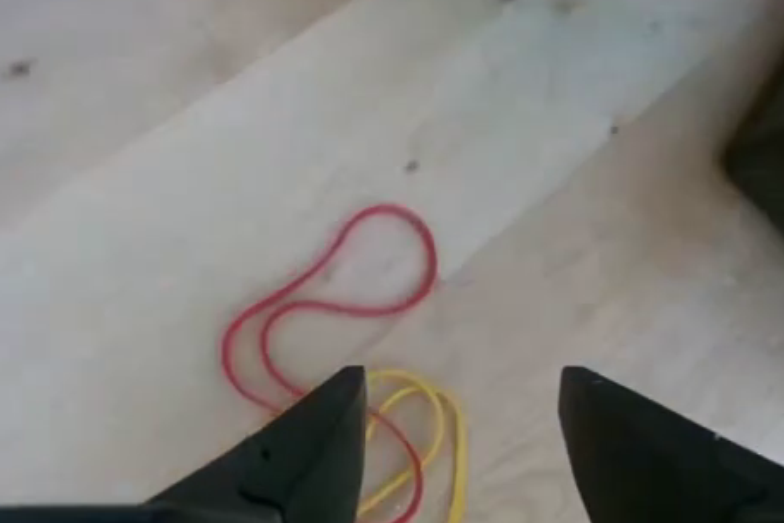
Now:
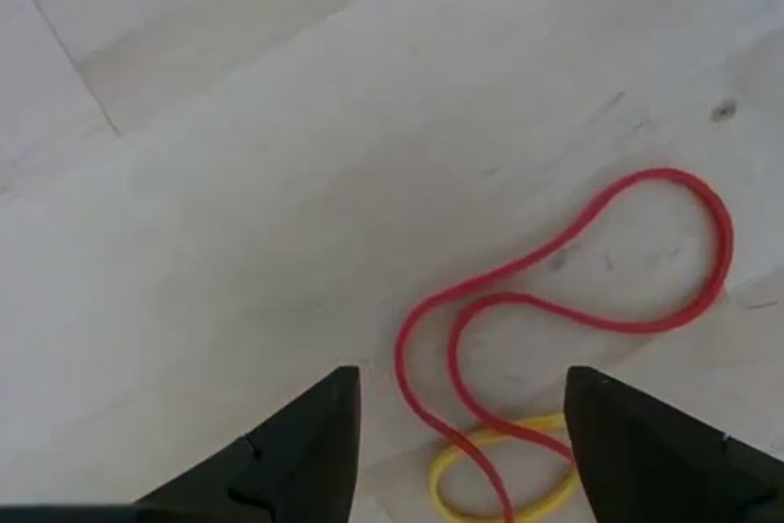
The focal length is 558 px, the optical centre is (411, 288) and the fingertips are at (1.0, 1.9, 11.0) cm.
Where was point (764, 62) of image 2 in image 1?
[428, 136]
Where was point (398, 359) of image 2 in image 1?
[225, 359]
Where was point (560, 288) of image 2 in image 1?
[331, 293]
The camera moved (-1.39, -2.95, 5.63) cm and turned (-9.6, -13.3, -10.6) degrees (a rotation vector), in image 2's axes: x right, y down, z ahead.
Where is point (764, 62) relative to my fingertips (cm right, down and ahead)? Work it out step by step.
Match in image 1: (428, 136)
Lens distortion: small
Without the rotation = (428, 136) rotated by (9.6, 13.3, 10.6) degrees = (607, 40)
Parallax in x = 607 - 764 = -157 px
Pixels from centre = 607 - 411 = 196 px
Depth = (focal length × move right - pixels from centre × move ahead) / parallax = (558 × (-1.39) - 196 × 5.63) / (-157) = (-775.62 - 1103.48) / (-157) = -1879.1 / (-157) = 12.0 cm
Right of the camera = (x - centre x) × depth / focal length = (764 - 411) × 12.0 / 558 = 7.6 cm
Down from the camera = (y - centre y) × depth / focal length = (62 - 288) × 12.0 / 558 = -4.9 cm
From the fingertips = (right, down, depth) - fingertips = (7.6, -4.9, 12.0) - (1.0, 1.9, 11.0) = (6.6, -6.8, 1.0) cm
Between the fingers? no
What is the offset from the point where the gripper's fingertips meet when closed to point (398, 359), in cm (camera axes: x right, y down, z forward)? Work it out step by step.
Match in image 1: (225, 359)
Lens distortion: small
Without the rotation = (225, 359) rotated by (9.6, 13.3, 10.6) degrees = (360, 242)
Parallax in y = 242 - 359 = -117 px
Pixels from centre = 242 - 288 = -46 px
Depth = (focal length × move down - pixels from centre × move ahead) / parallax = (558 × (-2.95) - (-46) × 5.63) / (-117) = (-1646.1 - (-258.98)) / (-117) = -1387.12 / (-117) = 11.9 cm
Right of the camera = (x - centre x) × depth / focal length = (398 - 411) × 11.9 / 558 = -0.3 cm
Down from the camera = (y - centre y) × depth / focal length = (359 - 288) × 11.9 / 558 = 1.5 cm
From the fingertips = (right, down, depth) - fingertips = (-0.3, 1.5, 11.9) - (1.0, 1.9, 11.0) = (-1.3, -0.4, 0.9) cm
Between the fingers? maybe
